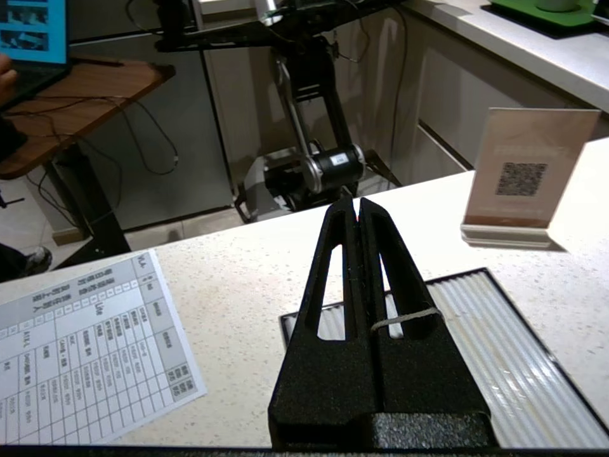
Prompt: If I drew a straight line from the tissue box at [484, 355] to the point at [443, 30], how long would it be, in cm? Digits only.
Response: 120

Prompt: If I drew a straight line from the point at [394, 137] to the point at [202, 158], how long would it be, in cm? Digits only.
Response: 81

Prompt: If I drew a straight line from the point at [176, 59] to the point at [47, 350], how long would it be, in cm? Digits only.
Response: 132

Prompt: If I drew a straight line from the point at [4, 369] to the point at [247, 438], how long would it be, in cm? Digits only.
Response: 25

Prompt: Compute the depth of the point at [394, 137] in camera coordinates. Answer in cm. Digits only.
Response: 168

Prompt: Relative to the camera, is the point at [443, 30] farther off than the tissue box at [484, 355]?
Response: Yes

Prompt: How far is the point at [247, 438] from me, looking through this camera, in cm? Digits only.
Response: 33

